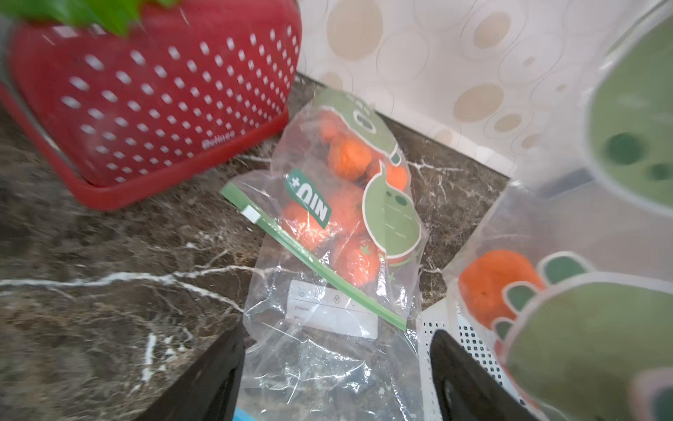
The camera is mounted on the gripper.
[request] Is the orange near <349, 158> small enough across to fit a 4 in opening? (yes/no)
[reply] Yes.
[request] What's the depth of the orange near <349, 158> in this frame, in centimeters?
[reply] 29.6 cm.
